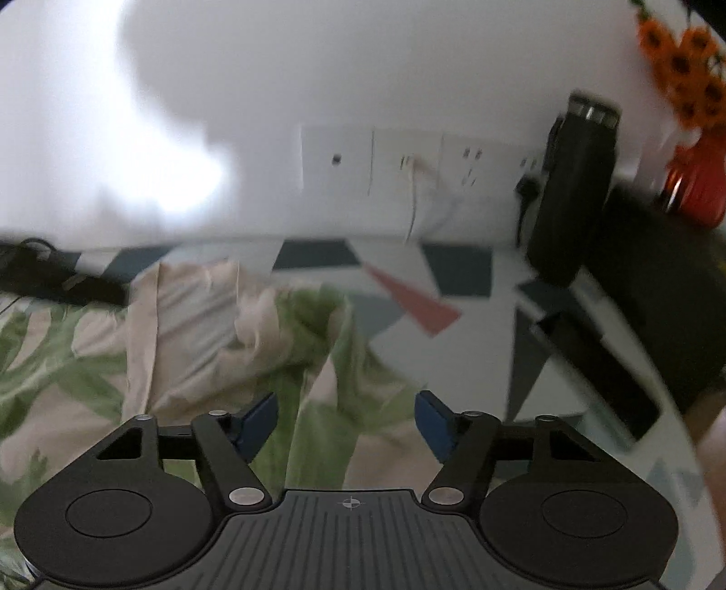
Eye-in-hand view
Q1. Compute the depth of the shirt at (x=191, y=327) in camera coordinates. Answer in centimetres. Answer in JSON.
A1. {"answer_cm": 32.0}

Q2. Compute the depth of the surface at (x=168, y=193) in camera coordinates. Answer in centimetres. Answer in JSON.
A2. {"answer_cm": 41.5}

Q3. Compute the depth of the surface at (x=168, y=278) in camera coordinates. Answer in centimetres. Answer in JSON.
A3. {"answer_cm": 37.7}

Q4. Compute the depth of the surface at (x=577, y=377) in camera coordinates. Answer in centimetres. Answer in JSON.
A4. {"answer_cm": 26.9}

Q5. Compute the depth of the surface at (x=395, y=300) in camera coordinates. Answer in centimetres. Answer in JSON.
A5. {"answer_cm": 36.5}

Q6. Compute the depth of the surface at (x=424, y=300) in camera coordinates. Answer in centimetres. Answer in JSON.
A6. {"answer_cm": 36.6}

